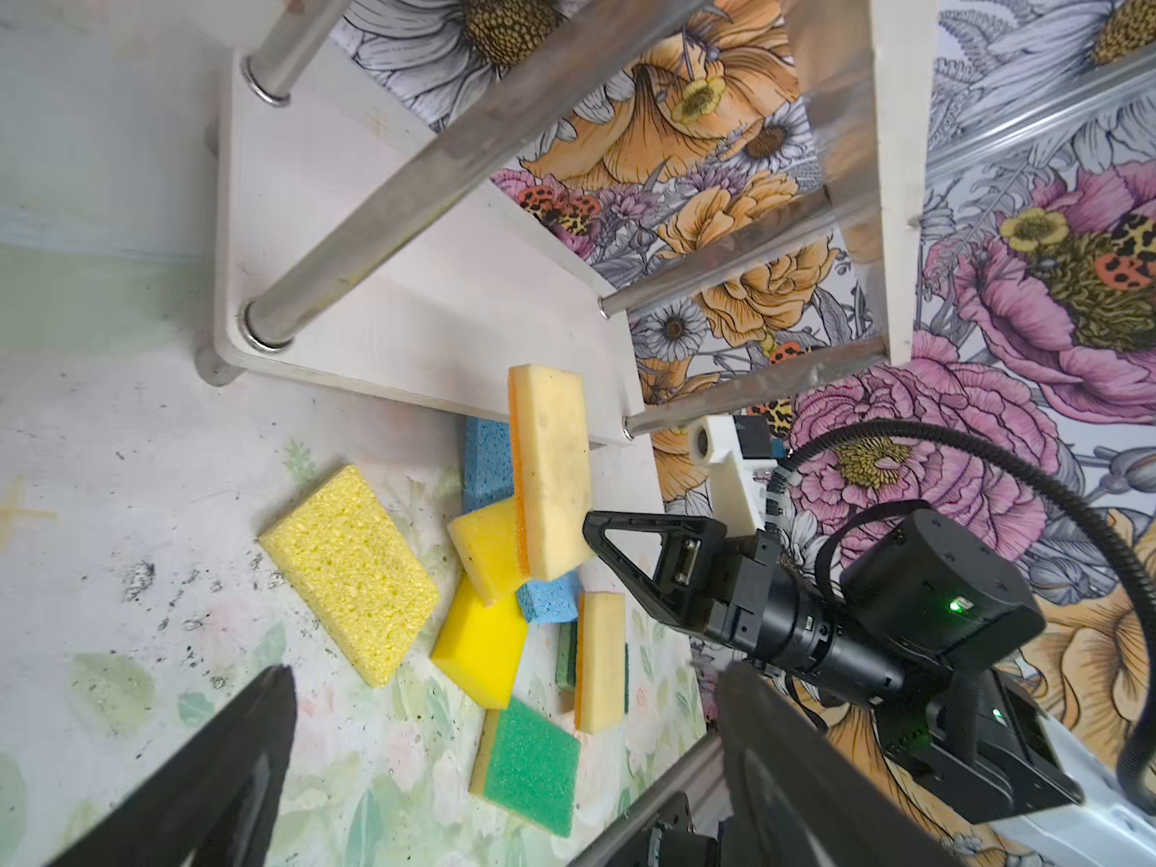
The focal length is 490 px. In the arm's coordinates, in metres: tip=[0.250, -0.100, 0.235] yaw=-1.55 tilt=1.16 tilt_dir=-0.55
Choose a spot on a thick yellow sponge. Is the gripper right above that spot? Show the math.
Thick yellow sponge: at (335, 546)
Where the gripper would land: (125, 666)
Offset right in the image ≈ 0.093 m
Offset up in the image ≈ 0.064 m
Image right, in the arm's axes = (cos(yaw), sin(yaw)) = (cos(-1.55), sin(-1.55)) = (0.021, -1.000)
Image up, in the arm's axes = (-sin(yaw), cos(yaw)) = (1.000, 0.021)
Move = offset right × image right + offset up × image up = 0.093 × (0.021, -1.000) + 0.064 × (1.000, 0.021) = (0.066, -0.092) m
Target = tip + move = (0.250, -0.100) + (0.066, -0.092) = (0.316, -0.192) m
Length of the move = √(0.066² + (-0.092)²) = 0.113 m
Lined up (within 0.02 m)? 0.113 ≥ 0.02, so no
